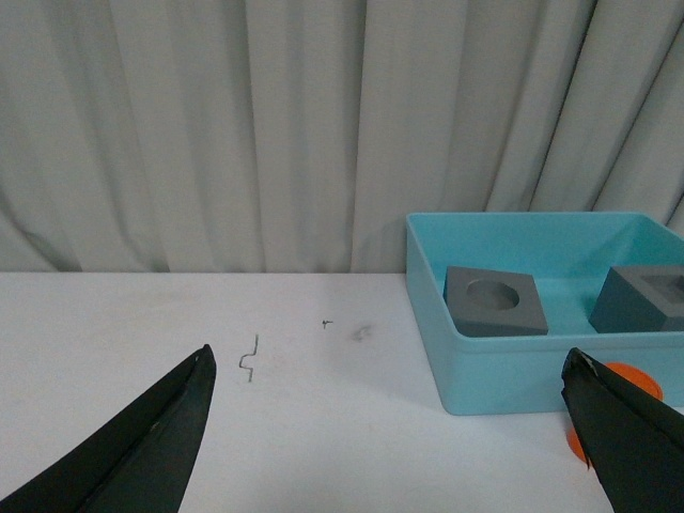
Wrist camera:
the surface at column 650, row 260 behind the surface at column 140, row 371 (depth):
90 mm
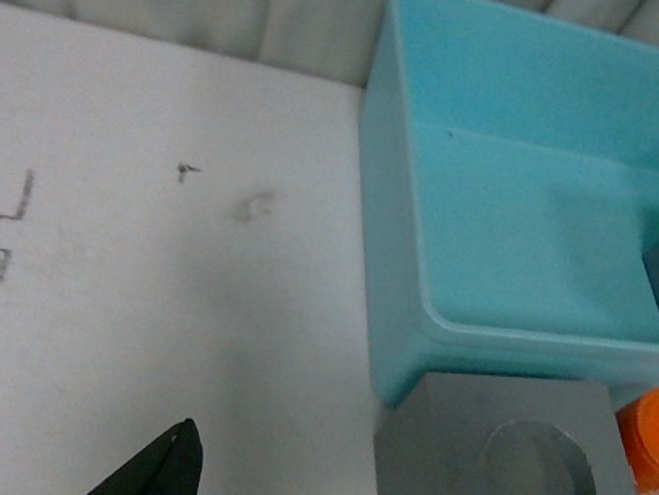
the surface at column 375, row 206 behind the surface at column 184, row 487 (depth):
277 mm
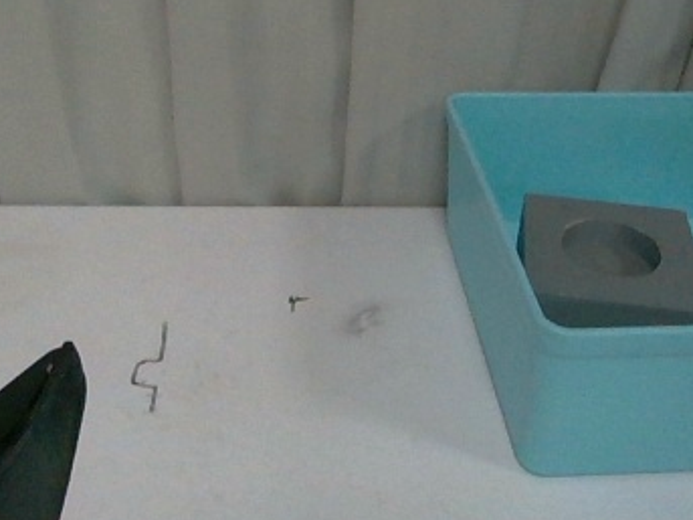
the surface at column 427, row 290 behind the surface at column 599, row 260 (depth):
94 mm
